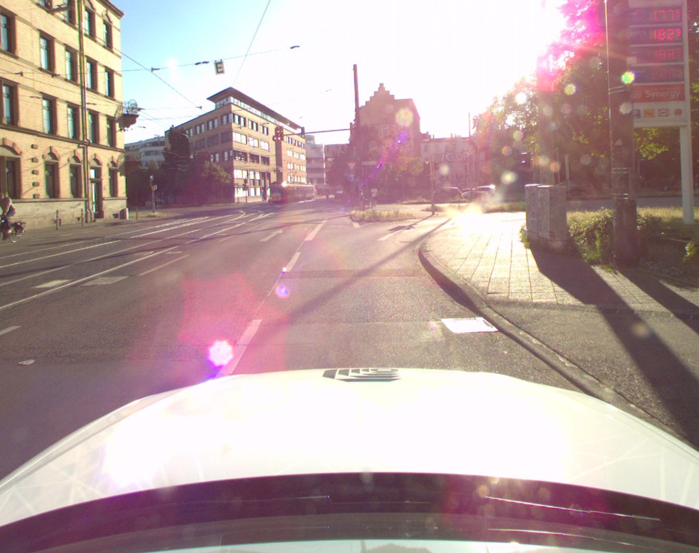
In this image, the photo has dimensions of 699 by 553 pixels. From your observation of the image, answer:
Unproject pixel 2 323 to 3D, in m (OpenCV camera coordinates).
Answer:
(-4.37, 0.54, 6.05)

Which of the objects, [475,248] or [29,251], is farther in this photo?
[29,251]

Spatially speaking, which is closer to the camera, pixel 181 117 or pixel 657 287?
pixel 657 287

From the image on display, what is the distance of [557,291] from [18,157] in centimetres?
2532

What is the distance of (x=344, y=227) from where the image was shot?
65.0 ft

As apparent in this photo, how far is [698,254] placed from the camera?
6.46 metres

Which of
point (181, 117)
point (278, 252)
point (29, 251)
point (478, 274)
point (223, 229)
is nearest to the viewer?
point (478, 274)

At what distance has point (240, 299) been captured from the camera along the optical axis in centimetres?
689

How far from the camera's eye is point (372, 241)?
1421 centimetres

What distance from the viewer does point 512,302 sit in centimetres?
612

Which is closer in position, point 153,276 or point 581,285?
point 581,285

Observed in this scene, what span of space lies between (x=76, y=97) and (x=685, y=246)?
31317 millimetres

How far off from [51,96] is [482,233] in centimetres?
2457

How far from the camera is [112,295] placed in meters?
7.41

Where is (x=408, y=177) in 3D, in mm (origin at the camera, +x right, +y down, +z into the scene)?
(7772, -12871, 59276)

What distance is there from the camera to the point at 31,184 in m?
23.2

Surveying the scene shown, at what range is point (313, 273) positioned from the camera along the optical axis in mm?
8932

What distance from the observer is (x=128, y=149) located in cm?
3363

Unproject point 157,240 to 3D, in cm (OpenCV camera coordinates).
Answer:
(-690, -134, 1677)

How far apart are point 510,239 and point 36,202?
2351 centimetres

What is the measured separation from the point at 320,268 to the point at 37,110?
74.5 ft

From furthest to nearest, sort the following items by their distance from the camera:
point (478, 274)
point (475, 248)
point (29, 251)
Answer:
1. point (29, 251)
2. point (475, 248)
3. point (478, 274)

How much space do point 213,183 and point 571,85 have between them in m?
70.1
